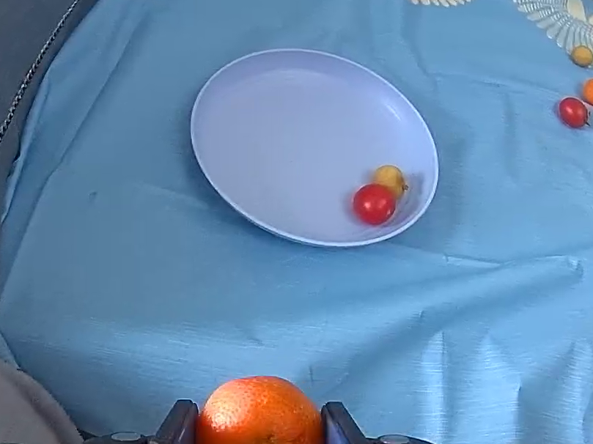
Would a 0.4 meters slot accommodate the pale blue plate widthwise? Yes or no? Yes.
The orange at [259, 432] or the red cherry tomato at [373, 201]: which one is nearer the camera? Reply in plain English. Should be the orange.
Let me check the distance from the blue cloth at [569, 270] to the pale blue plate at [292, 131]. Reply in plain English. Estimated: 0.253 meters.
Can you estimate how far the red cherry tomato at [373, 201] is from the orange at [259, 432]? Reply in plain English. 0.280 meters or so.
